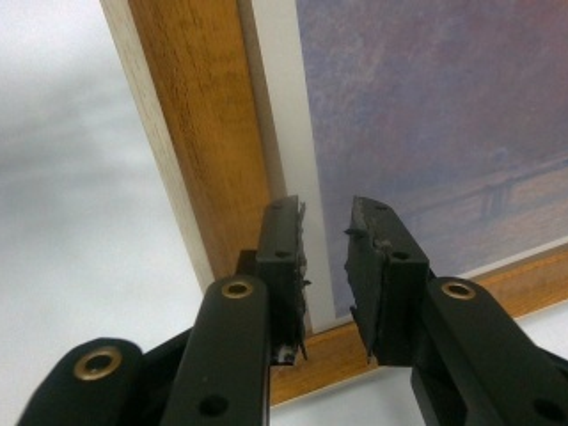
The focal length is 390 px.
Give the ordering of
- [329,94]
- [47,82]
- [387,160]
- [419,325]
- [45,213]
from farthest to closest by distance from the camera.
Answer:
[47,82] > [45,213] > [387,160] > [329,94] > [419,325]

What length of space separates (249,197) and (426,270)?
0.150ft

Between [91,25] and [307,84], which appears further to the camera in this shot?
[91,25]

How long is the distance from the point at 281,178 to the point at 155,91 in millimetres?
37

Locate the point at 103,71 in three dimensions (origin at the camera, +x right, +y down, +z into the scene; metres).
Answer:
(-0.144, -0.113, 0.307)

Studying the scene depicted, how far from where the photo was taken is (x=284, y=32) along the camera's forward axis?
0.083 m

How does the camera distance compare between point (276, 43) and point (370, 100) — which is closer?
point (276, 43)

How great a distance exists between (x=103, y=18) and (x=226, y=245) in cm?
34.6

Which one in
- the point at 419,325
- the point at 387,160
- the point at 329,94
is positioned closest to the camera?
the point at 419,325

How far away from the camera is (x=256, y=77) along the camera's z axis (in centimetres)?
8.5

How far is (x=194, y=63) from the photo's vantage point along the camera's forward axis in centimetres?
7.9

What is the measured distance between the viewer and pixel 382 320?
0.259ft

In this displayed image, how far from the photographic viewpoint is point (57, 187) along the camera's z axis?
242mm

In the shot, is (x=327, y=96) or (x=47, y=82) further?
(x=47, y=82)

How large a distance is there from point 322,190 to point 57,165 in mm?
212

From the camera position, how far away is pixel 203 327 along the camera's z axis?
2.46 inches

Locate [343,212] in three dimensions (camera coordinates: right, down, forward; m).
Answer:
(0.020, 0.000, 0.128)

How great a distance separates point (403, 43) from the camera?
3.79 inches

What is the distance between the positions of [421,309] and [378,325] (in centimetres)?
1.0

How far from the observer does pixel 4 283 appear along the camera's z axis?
0.206 metres

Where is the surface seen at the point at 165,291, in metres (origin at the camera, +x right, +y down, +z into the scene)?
(-0.062, 0.042, 0.203)

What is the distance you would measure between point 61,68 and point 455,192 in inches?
12.33

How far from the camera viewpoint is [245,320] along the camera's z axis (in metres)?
0.063
